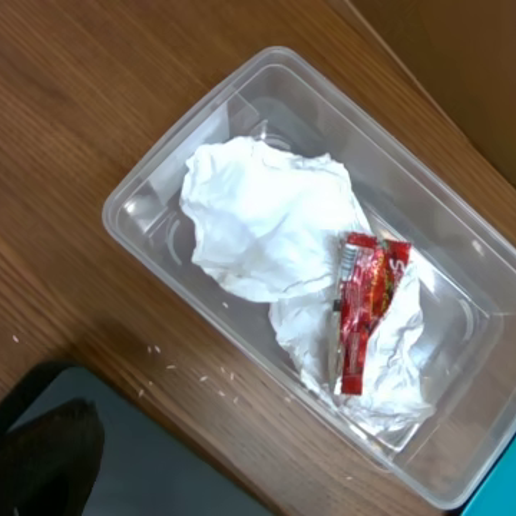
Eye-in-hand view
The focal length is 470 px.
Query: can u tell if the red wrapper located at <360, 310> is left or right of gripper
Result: right
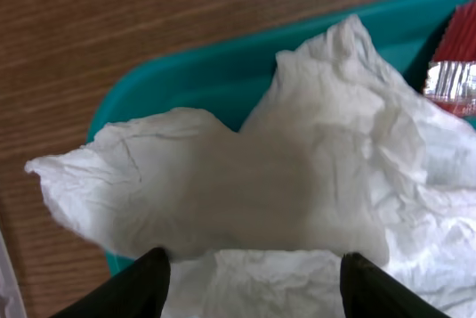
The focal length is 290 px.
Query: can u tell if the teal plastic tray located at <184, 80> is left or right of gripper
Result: left
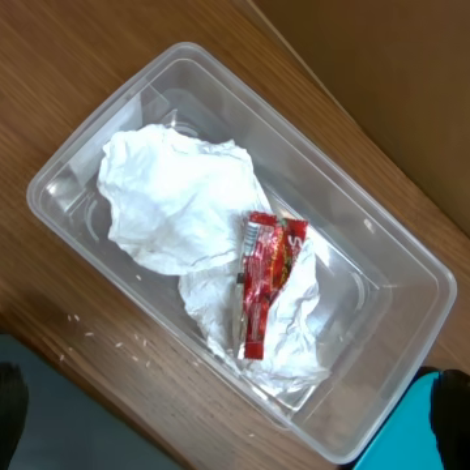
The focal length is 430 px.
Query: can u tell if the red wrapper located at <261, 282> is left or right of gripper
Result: right
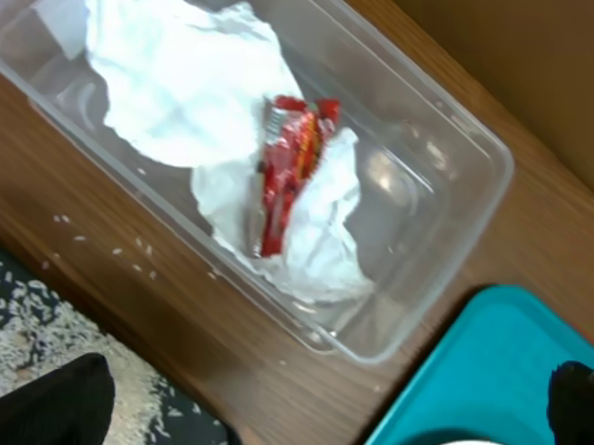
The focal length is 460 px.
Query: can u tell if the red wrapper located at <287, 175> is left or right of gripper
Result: left
